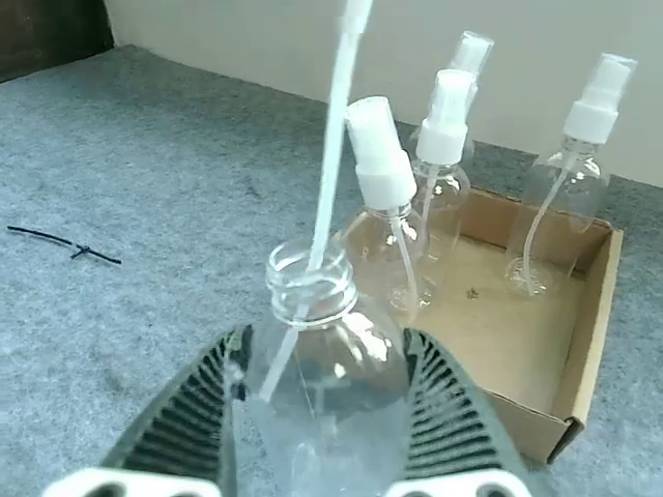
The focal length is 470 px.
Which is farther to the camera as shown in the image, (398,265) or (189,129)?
(189,129)

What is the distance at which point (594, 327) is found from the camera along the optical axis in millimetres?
230

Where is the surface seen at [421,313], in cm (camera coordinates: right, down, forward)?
(4.9, 4.0, 29.1)

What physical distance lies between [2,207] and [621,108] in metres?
0.515

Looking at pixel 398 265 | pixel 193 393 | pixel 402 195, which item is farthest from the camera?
pixel 398 265

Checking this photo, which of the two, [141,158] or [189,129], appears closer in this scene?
[141,158]

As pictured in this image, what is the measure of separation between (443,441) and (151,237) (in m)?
0.313

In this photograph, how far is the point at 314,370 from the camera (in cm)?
10.8

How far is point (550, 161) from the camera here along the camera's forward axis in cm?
26.1

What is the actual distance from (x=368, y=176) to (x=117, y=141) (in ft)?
1.220

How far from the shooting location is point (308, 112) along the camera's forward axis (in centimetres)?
52.1

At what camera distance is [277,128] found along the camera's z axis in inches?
19.26

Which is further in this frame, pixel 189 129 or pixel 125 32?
pixel 125 32

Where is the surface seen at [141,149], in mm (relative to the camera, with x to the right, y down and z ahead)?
(-196, -97, 454)

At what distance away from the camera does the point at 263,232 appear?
355mm

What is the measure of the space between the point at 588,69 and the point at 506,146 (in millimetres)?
97

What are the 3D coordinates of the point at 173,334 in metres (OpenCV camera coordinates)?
(-0.101, 0.051, 0.279)

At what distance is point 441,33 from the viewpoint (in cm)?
43.5

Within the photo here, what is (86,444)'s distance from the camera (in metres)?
0.228

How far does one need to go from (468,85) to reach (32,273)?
0.996 feet

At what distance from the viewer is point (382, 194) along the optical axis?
0.190 meters

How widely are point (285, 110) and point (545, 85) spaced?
0.877ft

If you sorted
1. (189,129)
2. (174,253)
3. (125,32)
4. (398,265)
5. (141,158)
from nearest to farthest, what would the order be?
(398,265)
(174,253)
(141,158)
(189,129)
(125,32)
